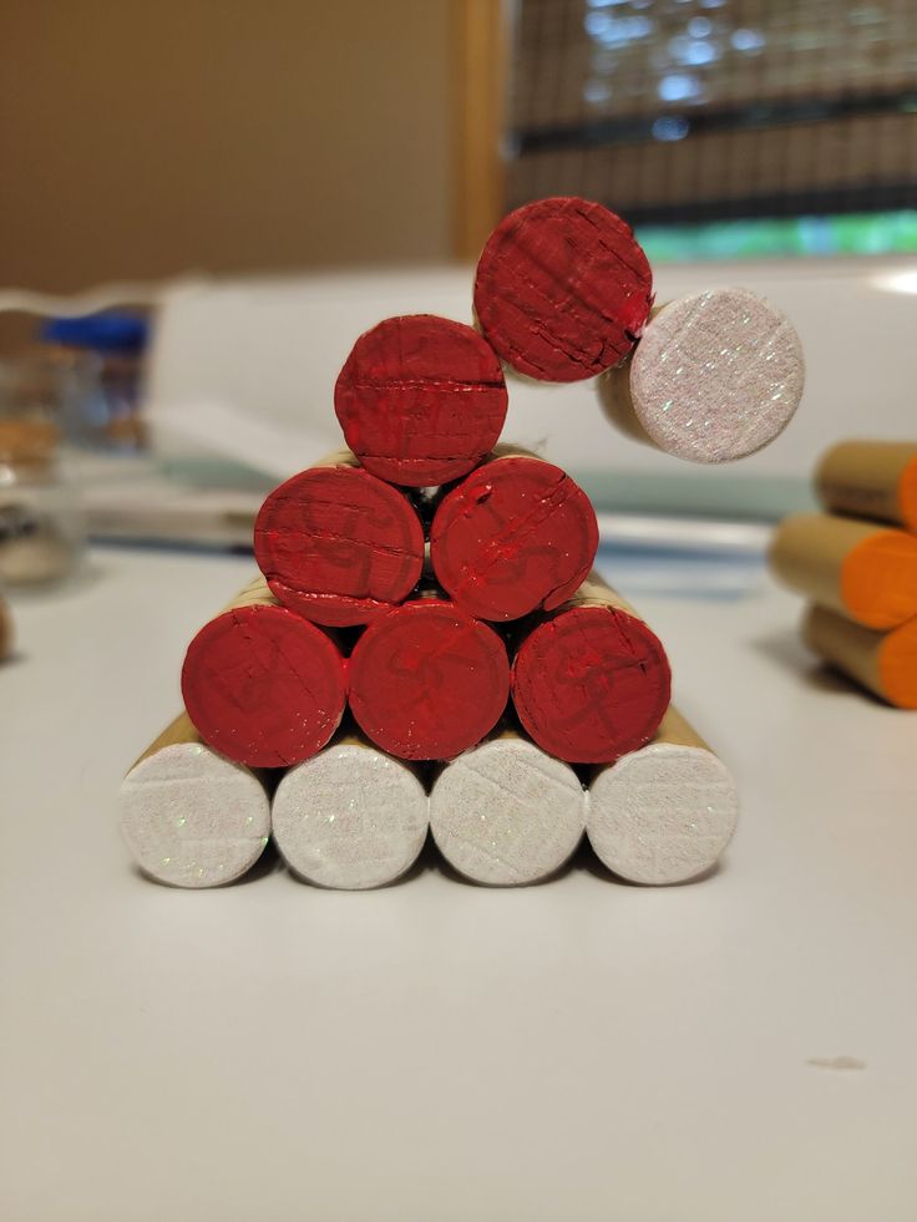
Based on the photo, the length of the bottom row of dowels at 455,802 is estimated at 9.2 centimeters.
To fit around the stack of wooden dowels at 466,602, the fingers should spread 10.2 centimeters.
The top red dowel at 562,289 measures 2.5 centimeters across.
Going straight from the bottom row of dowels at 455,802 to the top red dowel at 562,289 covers 7.6 centimeters.
